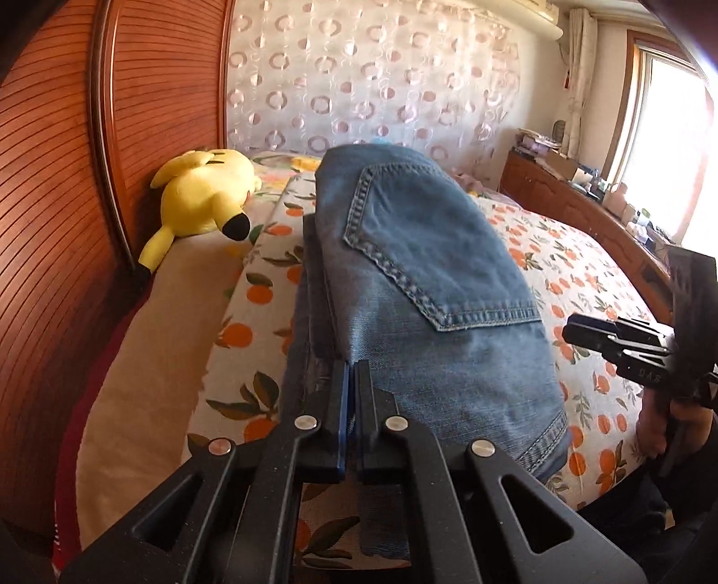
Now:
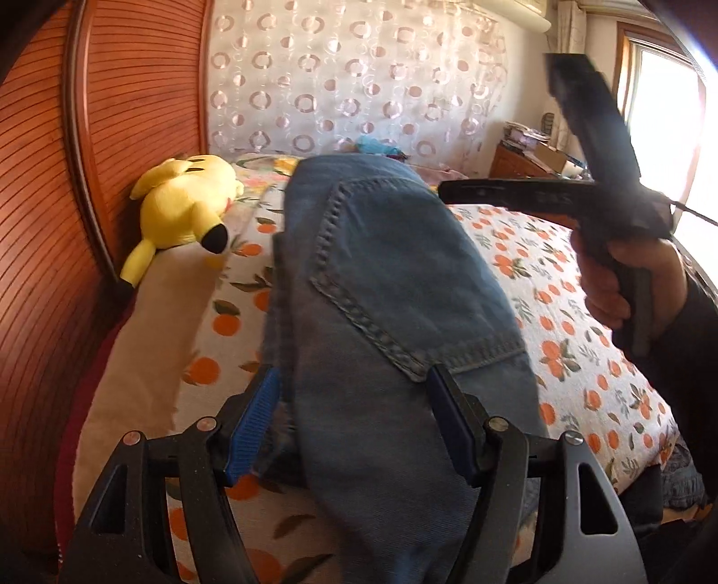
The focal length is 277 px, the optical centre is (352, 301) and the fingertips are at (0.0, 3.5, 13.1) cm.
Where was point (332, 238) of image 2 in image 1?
[362, 210]
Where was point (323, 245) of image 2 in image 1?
[354, 214]
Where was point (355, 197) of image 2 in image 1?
[382, 179]
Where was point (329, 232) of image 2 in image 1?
[359, 205]
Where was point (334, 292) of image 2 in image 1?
[366, 247]
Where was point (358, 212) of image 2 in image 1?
[384, 192]
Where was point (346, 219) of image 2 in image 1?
[373, 197]
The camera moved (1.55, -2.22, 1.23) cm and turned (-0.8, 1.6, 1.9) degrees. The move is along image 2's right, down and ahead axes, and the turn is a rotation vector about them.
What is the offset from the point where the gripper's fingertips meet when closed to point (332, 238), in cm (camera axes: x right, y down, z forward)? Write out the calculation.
Match in image 1: (362, 210)
Lens distortion: small
With the camera's turn undone = (362, 210) rotated by (0.8, -1.6, -1.9) degrees = (351, 206)
Shift in y = 206 - 238 = -32 px
Pixels from centre = 206 - 301 = -95 px
Depth = (focal length × move down - pixels from centre × move ahead) / shift = (277 × (-2.22) - (-95) × 1.23) / (-32) = (-614.94 - (-116.85)) / (-32) = -498.09 / (-32) = 15.6 cm
Right of the camera = (x - centre x) × depth / focal length = (332 - 352) × 15.6 / 277 = -1.1 cm
Down from the camera = (y - centre y) × depth / focal length = (238 - 301) × 15.6 / 277 = -3.5 cm
Offset = (right, down, depth) - fingertips = (-1.1, -3.5, 15.6) - (0.0, 3.5, 13.1) = (-1.1, -7.0, 2.5) cm
Between the fingers? no
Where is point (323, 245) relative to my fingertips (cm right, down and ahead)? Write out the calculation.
Match in image 1: (354, 214)
Lens distortion: small
With the camera's turn undone = (354, 214) rotated by (0.8, -1.6, -1.9) degrees = (343, 210)
Shift in y = 210 - 245 = -35 px
Pixels from centre = 210 - 301 = -91 px
Depth = (focal length × move down - pixels from centre × move ahead) / shift = (277 × (-2.22) - (-91) × 1.23) / (-35) = (-614.94 - (-111.93)) / (-35) = -503.01 / (-35) = 14.4 cm
Right of the camera = (x - centre x) × depth / focal length = (323 - 352) × 14.4 / 277 = -1.5 cm
Down from the camera = (y - centre y) × depth / focal length = (245 - 301) × 14.4 / 277 = -2.9 cm
Offset = (right, down, depth) - fingertips = (-1.5, -2.9, 14.4) - (0.0, 3.5, 13.1) = (-1.5, -6.4, 1.3) cm
Between the fingers? no
